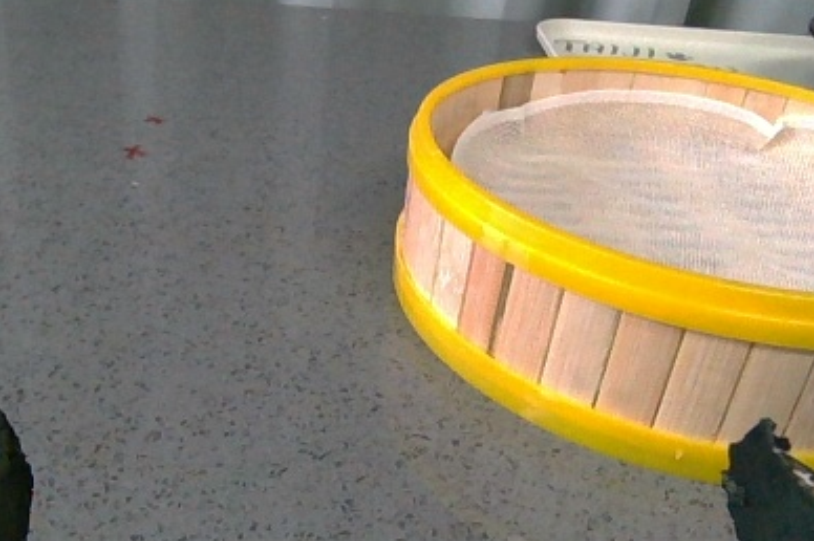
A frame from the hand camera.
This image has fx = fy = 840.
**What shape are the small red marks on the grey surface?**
They are shaped like small crosses.

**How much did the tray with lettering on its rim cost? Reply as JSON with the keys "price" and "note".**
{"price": null, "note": "The photo doesn't show what the tray cost."}

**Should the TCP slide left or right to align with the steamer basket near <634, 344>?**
right

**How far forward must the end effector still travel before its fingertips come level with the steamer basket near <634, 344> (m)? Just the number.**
0.125

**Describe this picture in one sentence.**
A round wooden steamer with yellow bands and a pale mesh cloth inside sits on a speckled grey surface, with a light-coloured tray behind it and dark gripper tips at the bottom edges.

